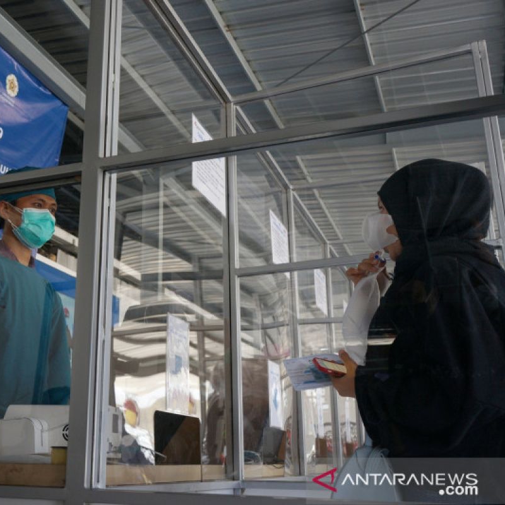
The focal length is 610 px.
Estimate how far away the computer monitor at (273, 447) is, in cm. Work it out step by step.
Edge pixels: (274, 426), (272, 464)
Actual size ~ 11.8 cm
Size in the image = sqrt((274 - 272)**2 + (464 - 426)**2) = 38 px
Depth = focal length * actual size / size in the image = 610 * 11.8 / 38 = 189.4 cm
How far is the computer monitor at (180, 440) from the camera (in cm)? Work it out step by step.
Edge pixels: (177, 413), (177, 465)
Actual size ~ 15.0 cm
Size in the image = 465 - 413 = 52 px
Depth = focal length * actual size / size in the image = 610 * 15.0 / 52 = 176.0 cm
